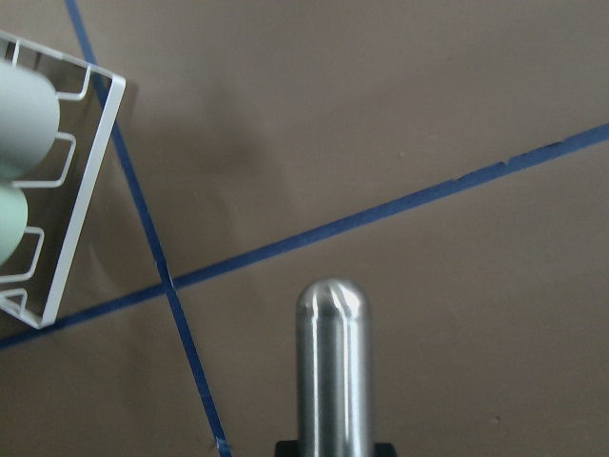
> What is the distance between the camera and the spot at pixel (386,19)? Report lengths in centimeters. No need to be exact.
That's 31 cm.
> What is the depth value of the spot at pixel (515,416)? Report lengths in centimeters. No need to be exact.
Estimated at 30 cm.
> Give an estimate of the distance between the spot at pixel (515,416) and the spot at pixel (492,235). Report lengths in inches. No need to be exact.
Roughly 5 in in a straight line.
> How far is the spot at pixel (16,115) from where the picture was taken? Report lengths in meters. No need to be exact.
The depth is 0.26 m.
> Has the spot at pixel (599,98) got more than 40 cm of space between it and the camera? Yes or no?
No
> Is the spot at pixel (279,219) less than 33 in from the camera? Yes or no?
Yes
